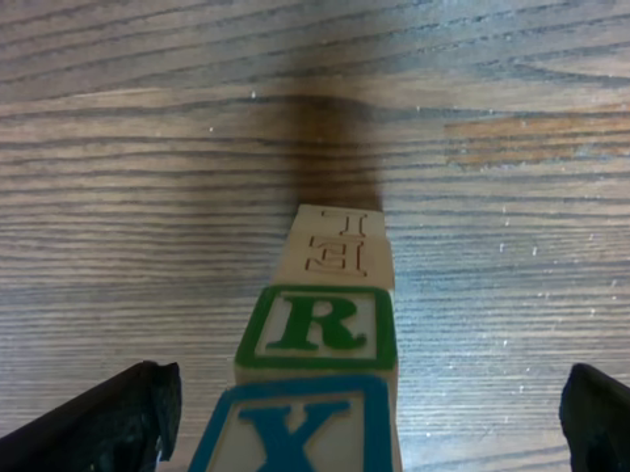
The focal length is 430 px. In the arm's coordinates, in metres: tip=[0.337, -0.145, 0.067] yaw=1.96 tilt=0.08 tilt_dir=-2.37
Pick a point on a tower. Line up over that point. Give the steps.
Tower: at (324, 344)
Where the gripper would land: (358, 252)
Offset right in the picture ≈ -0.005 m
Offset up in the picture ≈ 0.017 m (as if seen from straight overhead; perspective puts the point's pixel below the landing spot)
Picture right, in the arm's axes = (cos(yaw), sin(yaw)) = (cos(1.96), sin(1.96)) = (-0.379, 0.925)
Picture up, in the arm's axes = (-sin(yaw), cos(yaw)) = (-0.925, -0.379)
Move = offset right * picture right + offset up * picture up = -0.005 * (-0.379, 0.925) + 0.017 * (-0.925, -0.379) = (-0.014, -0.011) m
New position = tip + move = (0.337, -0.145) + (-0.014, -0.011) = (0.323, -0.156) m
Length of the move = sqrt((-0.014)^2 + (-0.011)^2) = 0.018 m
Lined up to begin with (within 0.02 m)? 0.018 < 0.02, so yes
